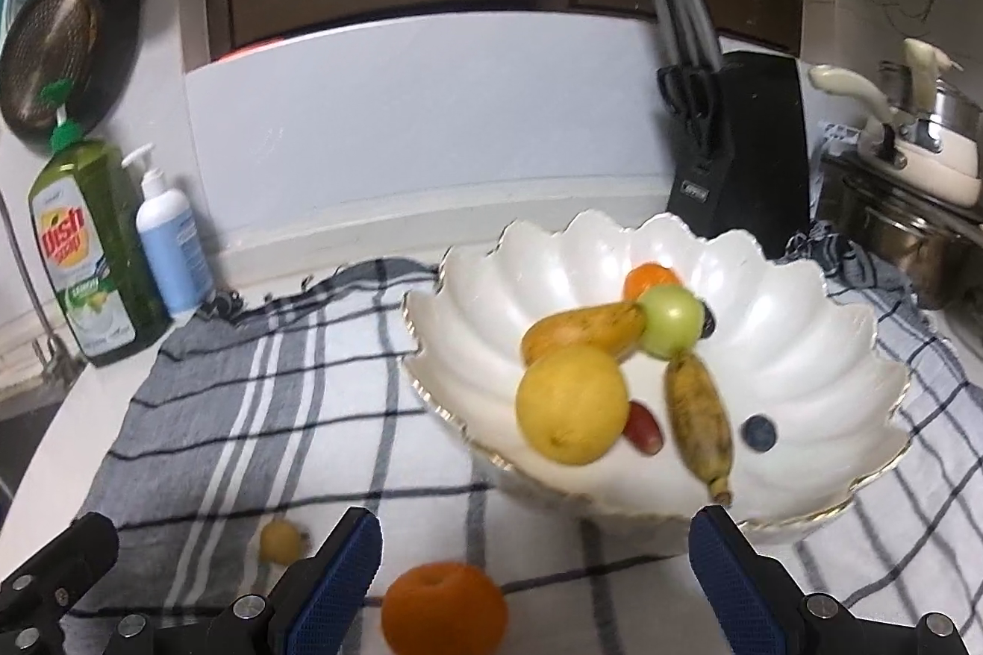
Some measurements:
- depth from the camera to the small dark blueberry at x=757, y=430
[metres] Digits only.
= 0.232
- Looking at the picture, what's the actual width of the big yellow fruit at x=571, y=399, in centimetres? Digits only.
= 5.3
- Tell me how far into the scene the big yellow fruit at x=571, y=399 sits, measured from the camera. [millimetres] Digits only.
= 203
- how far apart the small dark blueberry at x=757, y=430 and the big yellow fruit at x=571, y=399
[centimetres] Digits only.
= 11.2
